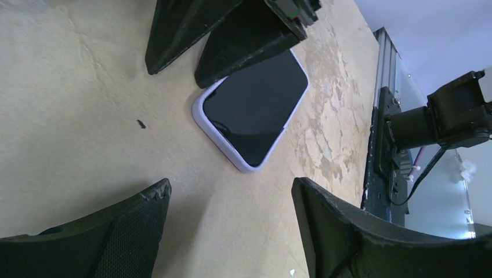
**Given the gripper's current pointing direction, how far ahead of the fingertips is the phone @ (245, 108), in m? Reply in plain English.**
For the fingertips to be even with the phone @ (245, 108), the arm must advance 0.083 m.

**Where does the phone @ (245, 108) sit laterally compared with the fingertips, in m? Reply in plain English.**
Measured left/right from the fingertips, the phone @ (245, 108) sits 0.004 m right.

